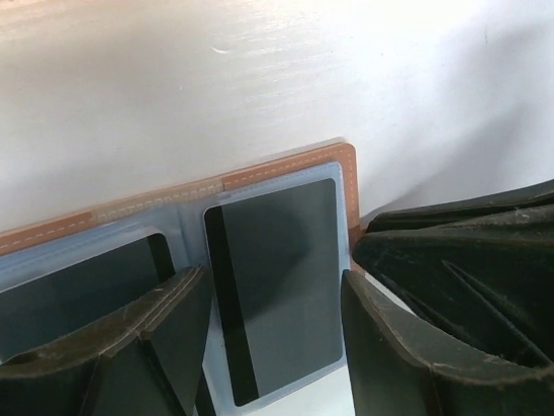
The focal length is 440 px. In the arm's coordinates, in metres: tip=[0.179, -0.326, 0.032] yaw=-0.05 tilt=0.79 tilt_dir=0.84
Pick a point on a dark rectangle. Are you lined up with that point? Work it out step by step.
Dark rectangle: pixel (38, 311)
Where the gripper would land if lowered vertically: (244, 256)
Error right in the image ≈ -0.071 m
Error up in the image ≈ -0.006 m
Image right, in the arm's axes = (cos(yaw), sin(yaw)) = (cos(-0.05), sin(-0.05)) = (0.999, -0.050)
Image up, in the arm's axes = (-sin(yaw), cos(yaw)) = (0.050, 0.999)
Move = error right * image right + error up * image up = -0.071 * (0.999, -0.050) + (-0.006) * (0.050, 0.999) = (-0.071, -0.002) m
Goal = tip + move = (0.179, -0.326) + (-0.071, -0.002) = (0.108, -0.328) m
Distance to move = sqrt((-0.071)^2 + (-0.002)^2) = 0.071 m
Lined up (within 0.02 m)? 0.071 >= 0.02, so no
